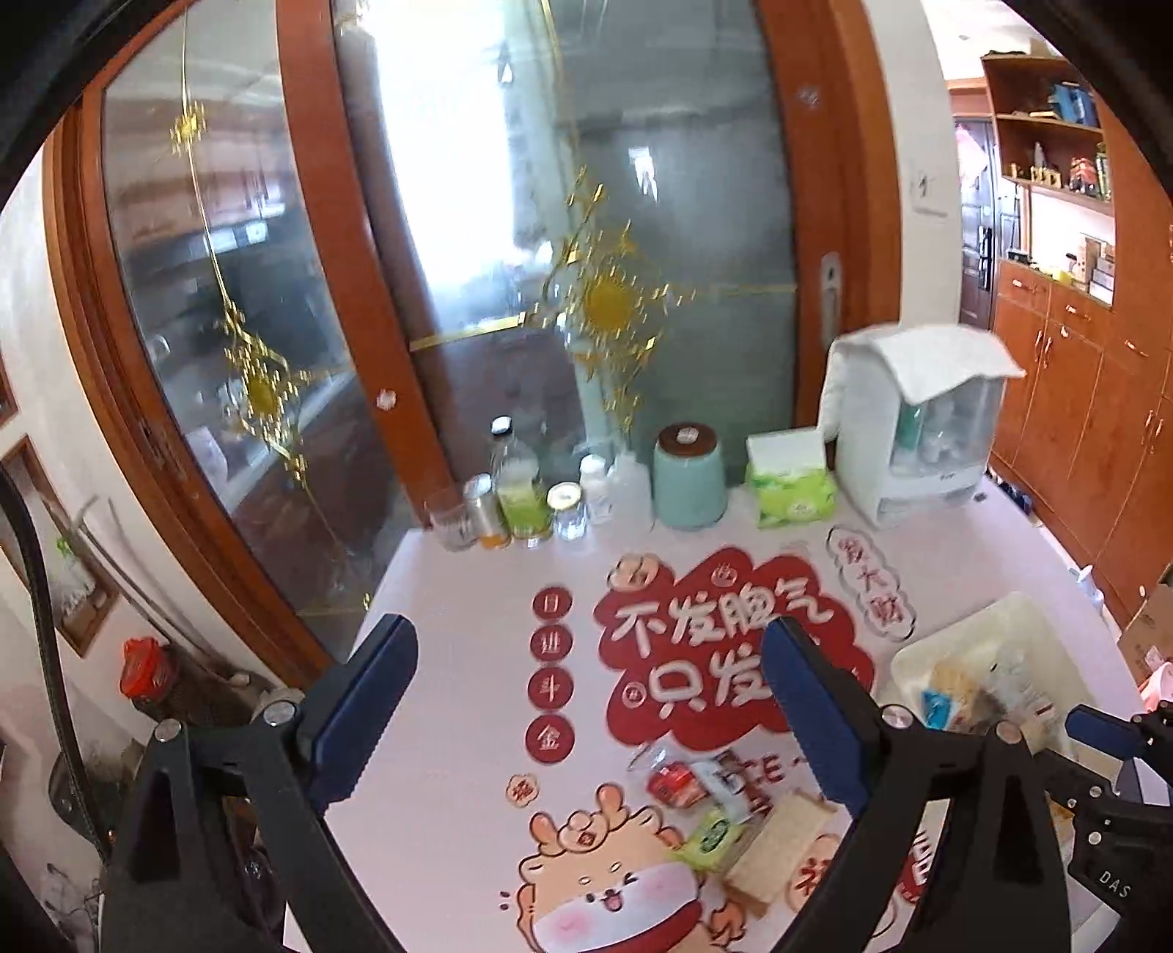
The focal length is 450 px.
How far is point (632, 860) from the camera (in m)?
0.32
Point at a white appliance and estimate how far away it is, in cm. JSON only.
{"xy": [922, 391], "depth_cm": 42.5}
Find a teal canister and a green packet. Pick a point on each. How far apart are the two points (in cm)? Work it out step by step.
Teal canister: at (686, 461), depth ≈ 60.7 cm
Green packet: at (796, 498), depth ≈ 61.0 cm
Gap across the image ≈ 17.8 cm
Depth gap = 61.0 - 60.7 = 0.3 cm
Straight-line distance = sqrt(gap across the image^2 + depth gap^2) = sqrt(17.8^2 + 0.3^2) = 17.8 cm
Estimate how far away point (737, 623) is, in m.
0.52
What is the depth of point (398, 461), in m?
0.70
